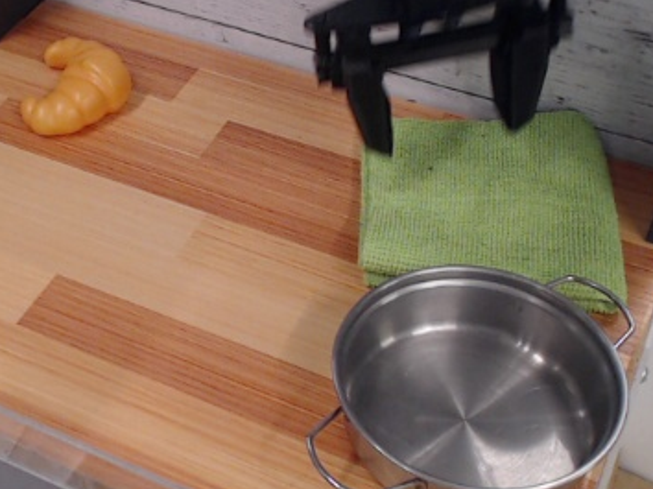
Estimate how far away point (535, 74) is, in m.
0.445
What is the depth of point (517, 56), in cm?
43.9
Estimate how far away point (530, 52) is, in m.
0.438
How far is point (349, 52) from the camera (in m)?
0.442
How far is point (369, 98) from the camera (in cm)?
44.8
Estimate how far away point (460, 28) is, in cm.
44.7
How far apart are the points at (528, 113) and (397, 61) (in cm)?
6.0
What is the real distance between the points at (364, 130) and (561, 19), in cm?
8.8
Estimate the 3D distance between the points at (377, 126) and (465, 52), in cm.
4.5
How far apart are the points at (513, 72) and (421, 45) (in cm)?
3.8
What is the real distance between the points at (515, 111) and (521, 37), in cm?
3.6
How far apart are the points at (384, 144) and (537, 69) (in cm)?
6.7
